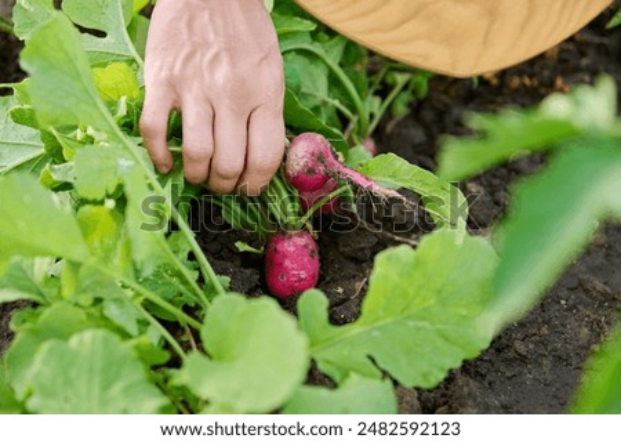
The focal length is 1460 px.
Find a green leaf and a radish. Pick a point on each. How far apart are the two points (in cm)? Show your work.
Green leaf: pixel (410, 314), depth ≈ 76.6 cm
Radish: pixel (322, 166), depth ≈ 91.3 cm
Gap across the image ≈ 9.4 cm
Depth gap = 91.3 - 76.6 = 14.7 cm
Distance = sqrt(gap across the image^2 + depth gap^2) = sqrt(9.4^2 + 14.7^2) = 17.4 cm
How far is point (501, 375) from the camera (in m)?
0.898
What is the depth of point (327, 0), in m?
0.983
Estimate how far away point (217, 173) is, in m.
0.880
